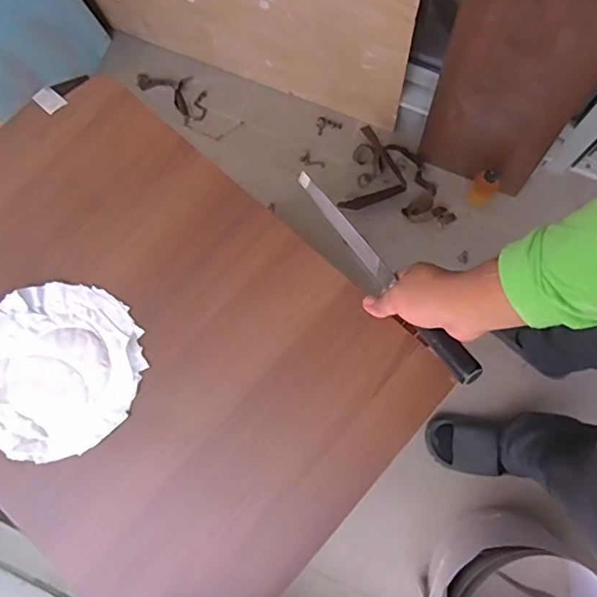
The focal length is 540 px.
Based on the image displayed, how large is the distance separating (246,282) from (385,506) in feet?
2.656

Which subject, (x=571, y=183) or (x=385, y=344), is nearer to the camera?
(x=385, y=344)

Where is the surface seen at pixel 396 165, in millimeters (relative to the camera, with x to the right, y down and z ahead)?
(231, -314, 1241)

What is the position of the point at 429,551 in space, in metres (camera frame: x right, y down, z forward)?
(0.285, 0.544, 1.174)

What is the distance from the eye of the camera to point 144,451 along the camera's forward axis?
587 mm

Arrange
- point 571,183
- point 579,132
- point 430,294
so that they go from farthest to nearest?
point 571,183
point 579,132
point 430,294

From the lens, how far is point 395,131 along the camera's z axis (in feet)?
4.280

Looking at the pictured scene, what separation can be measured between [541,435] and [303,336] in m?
0.638

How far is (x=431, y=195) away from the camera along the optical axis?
124.7 cm

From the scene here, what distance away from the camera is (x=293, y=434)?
0.600 metres

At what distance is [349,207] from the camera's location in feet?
4.146

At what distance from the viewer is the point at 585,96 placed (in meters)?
0.912

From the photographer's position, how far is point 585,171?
118.2cm

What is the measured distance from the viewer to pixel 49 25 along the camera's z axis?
1200 mm

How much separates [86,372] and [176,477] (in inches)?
5.68

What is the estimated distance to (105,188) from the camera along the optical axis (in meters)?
0.634

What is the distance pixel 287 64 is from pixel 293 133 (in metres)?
0.162

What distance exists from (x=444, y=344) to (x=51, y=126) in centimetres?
52.1

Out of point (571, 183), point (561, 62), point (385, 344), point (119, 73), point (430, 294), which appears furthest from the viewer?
point (119, 73)

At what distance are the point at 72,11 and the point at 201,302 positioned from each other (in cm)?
100.1

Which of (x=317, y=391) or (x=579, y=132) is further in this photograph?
(x=579, y=132)

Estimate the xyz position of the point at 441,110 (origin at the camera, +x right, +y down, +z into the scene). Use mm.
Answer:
(302, -395, 1090)
